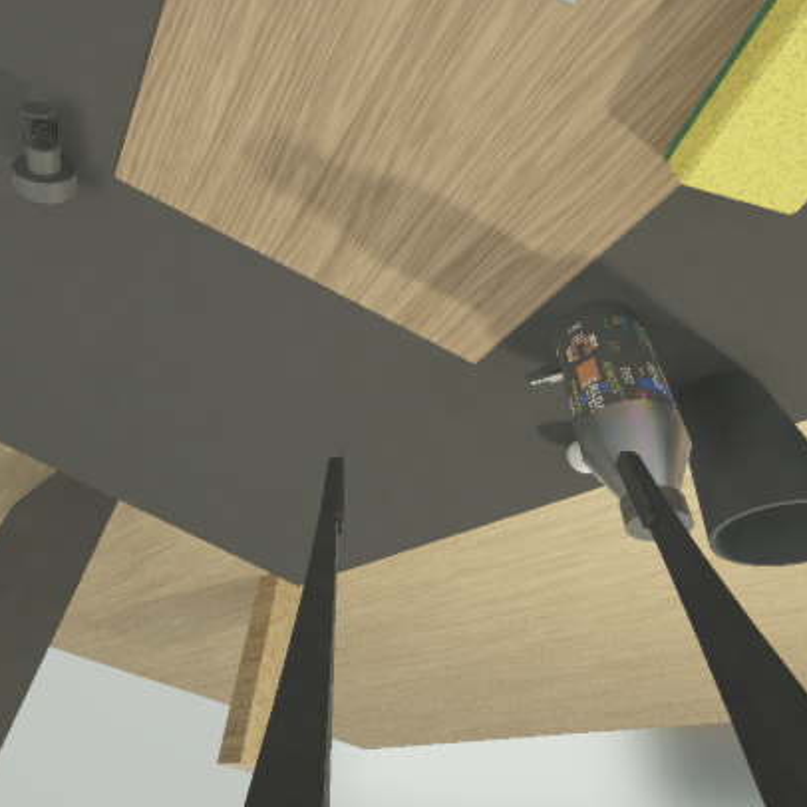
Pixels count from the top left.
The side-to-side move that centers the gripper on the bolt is 7.8 in to the left.
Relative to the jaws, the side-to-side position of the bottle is 4.1 in to the right.
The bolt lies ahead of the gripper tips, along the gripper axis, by 7.7 in.
